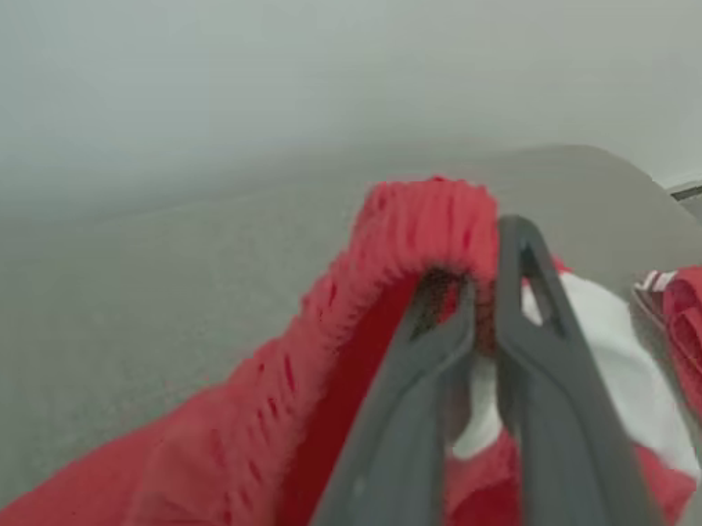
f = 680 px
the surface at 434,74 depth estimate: 0.599 metres.
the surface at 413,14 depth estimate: 0.541 metres.
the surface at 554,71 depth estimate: 0.677 metres.
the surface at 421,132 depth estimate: 0.649 metres.
